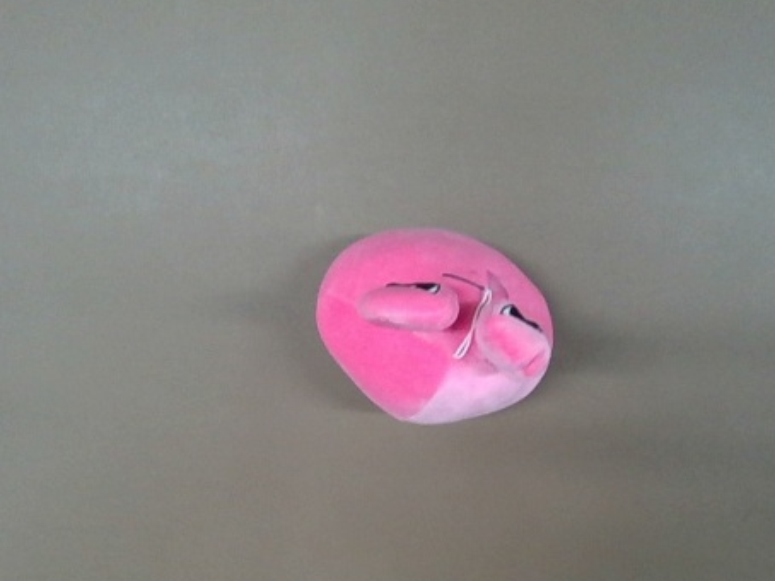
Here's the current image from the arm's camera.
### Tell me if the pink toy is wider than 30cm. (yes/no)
no

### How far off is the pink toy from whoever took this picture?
40.3cm

